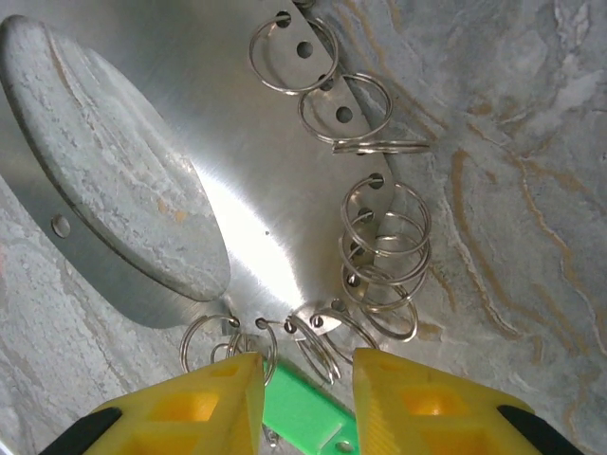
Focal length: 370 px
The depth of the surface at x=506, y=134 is 0.088 meters.
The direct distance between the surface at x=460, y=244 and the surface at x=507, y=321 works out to 0.025 meters.
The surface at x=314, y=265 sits 0.112 meters from the camera.
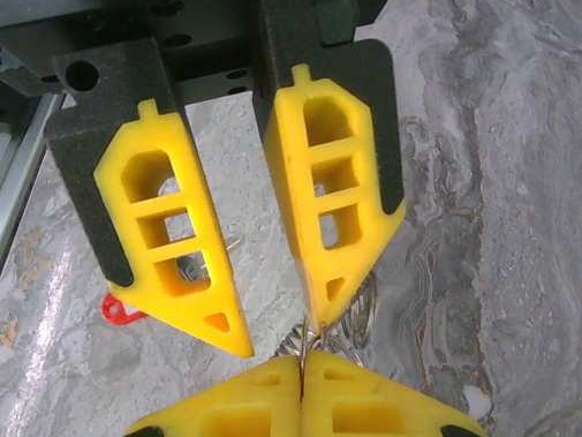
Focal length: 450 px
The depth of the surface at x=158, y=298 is 0.101 meters.
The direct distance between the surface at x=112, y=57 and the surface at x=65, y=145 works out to 0.020 meters.
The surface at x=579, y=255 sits 0.343 meters from the camera.
